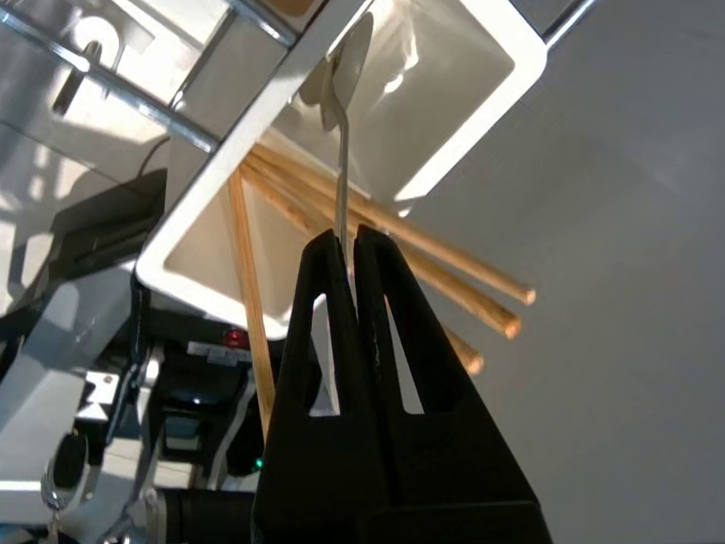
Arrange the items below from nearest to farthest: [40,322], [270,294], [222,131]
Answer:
[222,131], [270,294], [40,322]

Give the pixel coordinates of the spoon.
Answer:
(342, 79)

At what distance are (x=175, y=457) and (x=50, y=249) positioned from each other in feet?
1.245

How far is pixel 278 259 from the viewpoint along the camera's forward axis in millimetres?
248

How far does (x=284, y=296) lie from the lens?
244 mm

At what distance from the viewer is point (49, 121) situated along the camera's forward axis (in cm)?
69.4

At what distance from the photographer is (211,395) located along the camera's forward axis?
2.549 ft

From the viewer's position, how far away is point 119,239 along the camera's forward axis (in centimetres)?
61.6

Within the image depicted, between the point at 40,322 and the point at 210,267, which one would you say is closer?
the point at 210,267

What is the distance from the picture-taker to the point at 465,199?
272 mm

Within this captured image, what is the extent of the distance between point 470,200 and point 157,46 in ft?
1.887

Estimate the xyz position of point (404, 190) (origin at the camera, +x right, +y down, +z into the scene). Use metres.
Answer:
(0.015, -0.032, 0.217)

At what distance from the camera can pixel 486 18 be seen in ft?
0.619

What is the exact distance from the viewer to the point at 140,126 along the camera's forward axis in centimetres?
73.9

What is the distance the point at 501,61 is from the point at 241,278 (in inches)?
5.30

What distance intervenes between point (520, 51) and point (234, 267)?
0.142 m

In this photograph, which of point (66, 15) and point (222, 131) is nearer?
point (222, 131)

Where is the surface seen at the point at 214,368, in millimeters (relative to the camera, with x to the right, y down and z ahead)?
(-212, 137, 744)
